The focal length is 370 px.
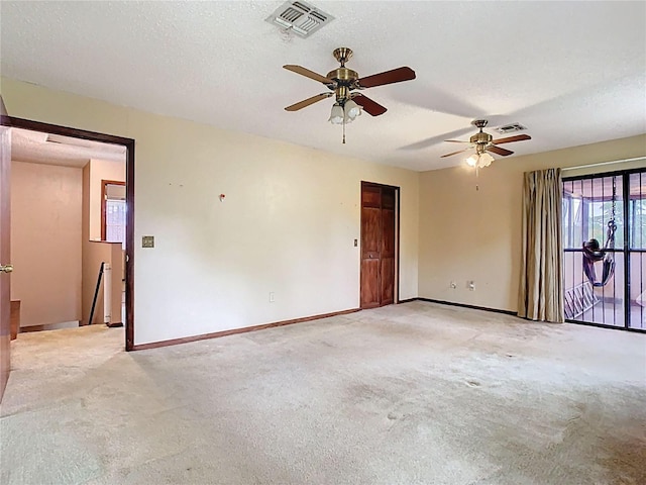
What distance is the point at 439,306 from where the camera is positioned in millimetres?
6527

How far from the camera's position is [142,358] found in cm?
361

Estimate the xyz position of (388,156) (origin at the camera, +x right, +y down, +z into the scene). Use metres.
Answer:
(1.03, -1.36, 5.86)

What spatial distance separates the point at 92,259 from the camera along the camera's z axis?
6.23 meters

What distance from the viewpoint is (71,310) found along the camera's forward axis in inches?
267

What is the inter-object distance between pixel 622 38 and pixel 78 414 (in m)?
4.34

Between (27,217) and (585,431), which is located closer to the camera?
(585,431)

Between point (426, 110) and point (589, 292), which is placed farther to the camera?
point (589, 292)

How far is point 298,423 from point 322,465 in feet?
1.51

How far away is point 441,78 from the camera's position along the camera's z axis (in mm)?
3029

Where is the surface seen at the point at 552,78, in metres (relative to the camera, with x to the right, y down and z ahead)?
(1.87, -1.33, 3.03)

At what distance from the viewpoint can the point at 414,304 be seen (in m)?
6.70

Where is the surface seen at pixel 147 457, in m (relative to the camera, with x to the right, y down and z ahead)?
(-0.94, 1.15, 1.99)

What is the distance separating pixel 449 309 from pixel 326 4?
5.28m

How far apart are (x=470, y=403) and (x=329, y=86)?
8.10ft

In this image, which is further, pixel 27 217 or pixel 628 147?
pixel 27 217

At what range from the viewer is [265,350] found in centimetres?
393

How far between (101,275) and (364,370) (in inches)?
175

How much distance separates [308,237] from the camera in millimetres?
5363

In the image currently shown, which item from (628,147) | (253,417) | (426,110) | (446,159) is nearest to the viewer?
(253,417)

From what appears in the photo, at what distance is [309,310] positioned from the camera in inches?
212

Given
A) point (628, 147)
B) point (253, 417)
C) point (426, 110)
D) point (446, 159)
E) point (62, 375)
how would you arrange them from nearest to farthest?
point (253, 417)
point (62, 375)
point (426, 110)
point (628, 147)
point (446, 159)

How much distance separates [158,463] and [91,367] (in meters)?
1.88
